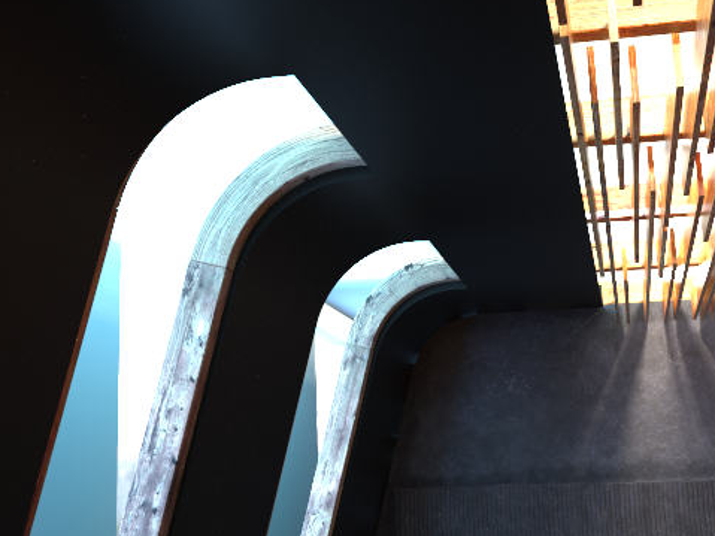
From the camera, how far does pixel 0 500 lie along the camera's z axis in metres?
4.11

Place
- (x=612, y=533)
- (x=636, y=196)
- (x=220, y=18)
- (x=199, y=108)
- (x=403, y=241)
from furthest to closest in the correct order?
(x=612, y=533)
(x=403, y=241)
(x=199, y=108)
(x=636, y=196)
(x=220, y=18)

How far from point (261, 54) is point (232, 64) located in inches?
5.0

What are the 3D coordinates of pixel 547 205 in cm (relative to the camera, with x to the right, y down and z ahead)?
(94, -31, 650)

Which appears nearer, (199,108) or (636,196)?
(636,196)

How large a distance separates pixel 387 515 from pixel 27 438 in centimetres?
649

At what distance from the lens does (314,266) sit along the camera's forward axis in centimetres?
684

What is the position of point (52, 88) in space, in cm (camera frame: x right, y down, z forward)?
(-88, -52, 376)

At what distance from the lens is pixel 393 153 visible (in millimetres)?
5430

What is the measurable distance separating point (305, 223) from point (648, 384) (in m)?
4.77

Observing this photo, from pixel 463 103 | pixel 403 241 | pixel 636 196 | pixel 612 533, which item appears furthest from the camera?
pixel 612 533

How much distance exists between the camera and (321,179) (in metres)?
5.87

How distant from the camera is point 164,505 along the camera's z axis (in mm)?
5655

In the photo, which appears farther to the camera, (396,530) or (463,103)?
(396,530)

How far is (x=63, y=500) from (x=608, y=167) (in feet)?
12.2

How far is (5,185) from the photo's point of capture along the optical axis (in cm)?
372

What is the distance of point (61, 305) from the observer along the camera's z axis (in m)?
4.23

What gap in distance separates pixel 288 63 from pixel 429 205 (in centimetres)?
226

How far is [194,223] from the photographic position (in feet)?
30.0

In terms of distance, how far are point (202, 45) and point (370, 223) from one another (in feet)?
9.13

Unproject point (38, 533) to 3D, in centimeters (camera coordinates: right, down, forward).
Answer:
(-156, 129, 650)

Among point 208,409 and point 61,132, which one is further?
point 208,409

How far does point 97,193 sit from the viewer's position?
4.30 m
